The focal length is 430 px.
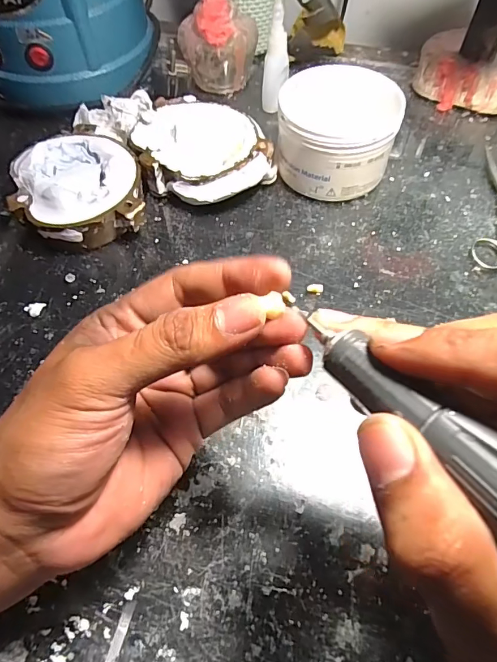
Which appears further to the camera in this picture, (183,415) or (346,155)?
(346,155)

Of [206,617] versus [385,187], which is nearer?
[206,617]

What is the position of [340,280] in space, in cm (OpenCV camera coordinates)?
(6.5, -3.6, 30.8)

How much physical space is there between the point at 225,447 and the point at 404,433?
153 millimetres

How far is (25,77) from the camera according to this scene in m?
0.38

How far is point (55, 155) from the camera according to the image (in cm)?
33.3

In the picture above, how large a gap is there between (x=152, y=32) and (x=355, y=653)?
1.694 feet

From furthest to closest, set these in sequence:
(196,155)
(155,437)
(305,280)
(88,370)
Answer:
(196,155), (305,280), (155,437), (88,370)

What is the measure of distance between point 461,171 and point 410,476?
13.72 inches

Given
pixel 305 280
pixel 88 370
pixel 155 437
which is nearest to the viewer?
pixel 88 370

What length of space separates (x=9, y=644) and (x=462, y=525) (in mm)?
212

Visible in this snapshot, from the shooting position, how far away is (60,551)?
0.515ft

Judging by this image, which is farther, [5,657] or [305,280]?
[305,280]

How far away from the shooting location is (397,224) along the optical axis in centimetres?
33.7

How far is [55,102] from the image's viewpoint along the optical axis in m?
0.39

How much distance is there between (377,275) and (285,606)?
21.3 cm

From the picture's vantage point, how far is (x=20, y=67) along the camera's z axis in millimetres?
376

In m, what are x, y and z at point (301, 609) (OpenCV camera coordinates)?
(0.025, 0.130, 0.203)

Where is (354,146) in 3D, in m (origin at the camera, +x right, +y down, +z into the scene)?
(0.074, -0.130, 0.306)

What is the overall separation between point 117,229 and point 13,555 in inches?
9.04

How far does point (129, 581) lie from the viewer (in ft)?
0.68

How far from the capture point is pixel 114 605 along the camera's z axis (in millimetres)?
204

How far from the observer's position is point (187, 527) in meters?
0.22
